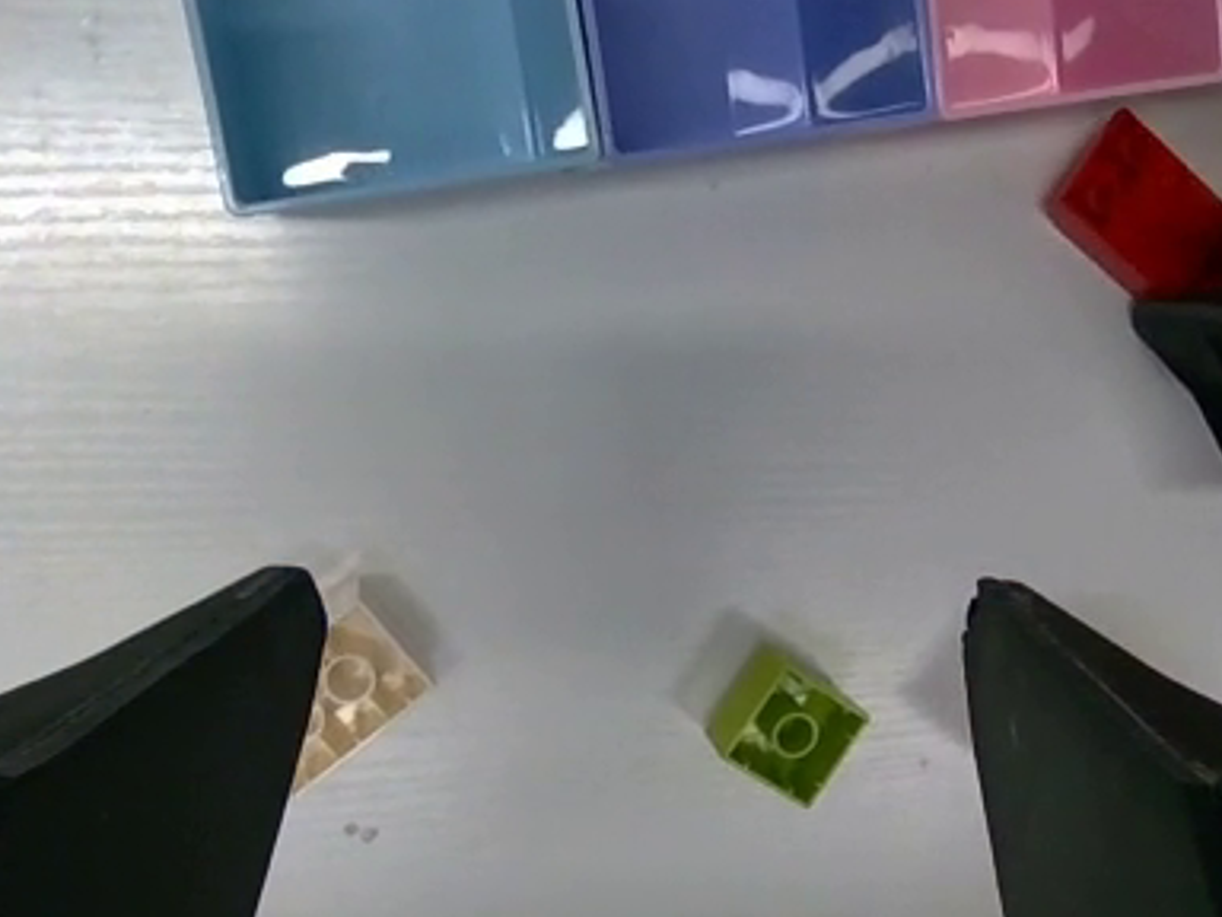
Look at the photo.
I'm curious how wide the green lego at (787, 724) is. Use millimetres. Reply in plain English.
Probably around 36 millimeters.
